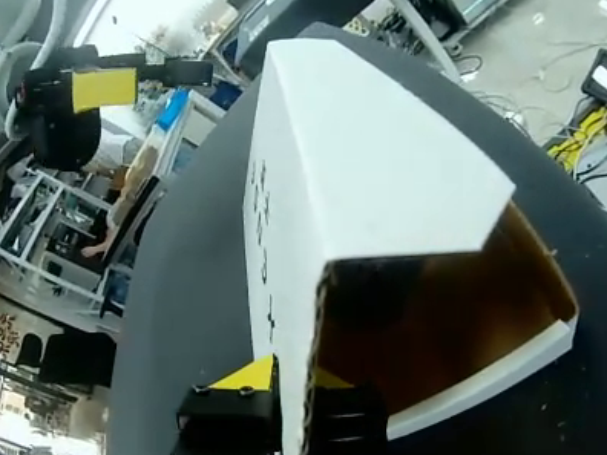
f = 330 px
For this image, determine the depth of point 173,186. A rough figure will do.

That's 75 centimetres.

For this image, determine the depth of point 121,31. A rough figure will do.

That's 333 centimetres.

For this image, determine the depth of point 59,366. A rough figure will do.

That's 133 centimetres.

